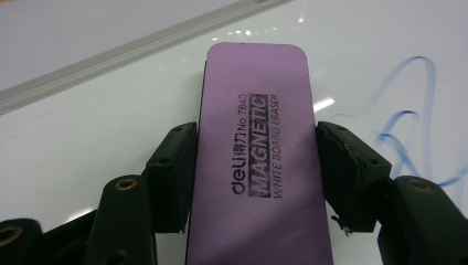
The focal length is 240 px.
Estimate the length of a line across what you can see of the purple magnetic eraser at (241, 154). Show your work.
Real size ≈ 4.4 cm
Endpoints: (198, 154), (317, 154)
Apparent size = 317 - 198 = 119 px
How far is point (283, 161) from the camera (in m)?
0.087
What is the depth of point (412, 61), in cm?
15.3
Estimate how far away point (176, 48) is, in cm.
16.3
